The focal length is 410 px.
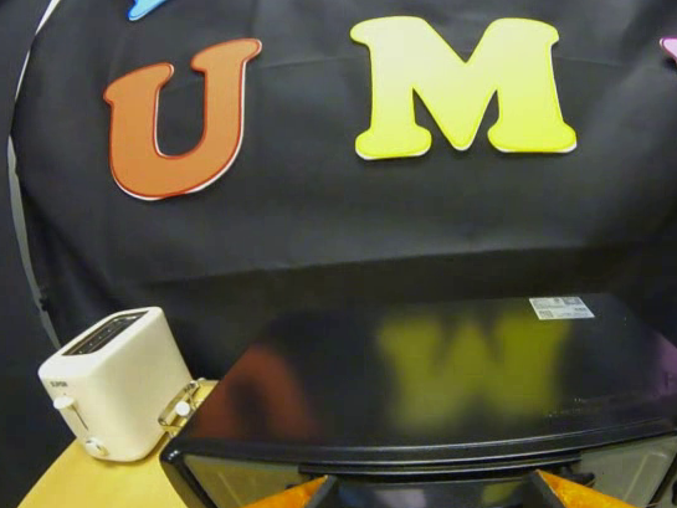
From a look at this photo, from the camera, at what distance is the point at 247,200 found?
1.872ft

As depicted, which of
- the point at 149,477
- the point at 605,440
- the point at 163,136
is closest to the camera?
the point at 605,440

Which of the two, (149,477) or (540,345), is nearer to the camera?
(540,345)

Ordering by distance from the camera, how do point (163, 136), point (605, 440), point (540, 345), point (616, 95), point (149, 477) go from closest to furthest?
1. point (605, 440)
2. point (540, 345)
3. point (149, 477)
4. point (616, 95)
5. point (163, 136)

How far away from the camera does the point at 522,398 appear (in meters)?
0.168

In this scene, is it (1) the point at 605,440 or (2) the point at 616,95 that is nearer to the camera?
(1) the point at 605,440

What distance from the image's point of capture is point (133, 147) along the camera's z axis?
1.927 ft

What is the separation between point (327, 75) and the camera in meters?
0.534

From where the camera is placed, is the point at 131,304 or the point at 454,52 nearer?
the point at 454,52

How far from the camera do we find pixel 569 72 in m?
0.471

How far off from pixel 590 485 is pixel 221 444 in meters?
0.181

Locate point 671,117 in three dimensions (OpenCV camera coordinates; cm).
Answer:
(49.9, -28.6, 43.5)

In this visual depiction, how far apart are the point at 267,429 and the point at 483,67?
569mm

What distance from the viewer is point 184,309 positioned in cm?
61.1

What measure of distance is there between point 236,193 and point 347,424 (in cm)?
46.8

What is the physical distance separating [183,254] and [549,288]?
56.1 centimetres

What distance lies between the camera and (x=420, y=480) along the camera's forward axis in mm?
136

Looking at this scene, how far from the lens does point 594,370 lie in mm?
176

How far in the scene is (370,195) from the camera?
0.542 m

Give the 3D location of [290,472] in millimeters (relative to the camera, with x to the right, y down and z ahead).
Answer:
(-28, 109, 154)

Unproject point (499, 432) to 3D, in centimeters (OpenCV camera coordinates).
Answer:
(6.8, 8.9, 14.6)

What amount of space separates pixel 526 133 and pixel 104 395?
65.2cm

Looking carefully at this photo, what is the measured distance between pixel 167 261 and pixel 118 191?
0.561 feet
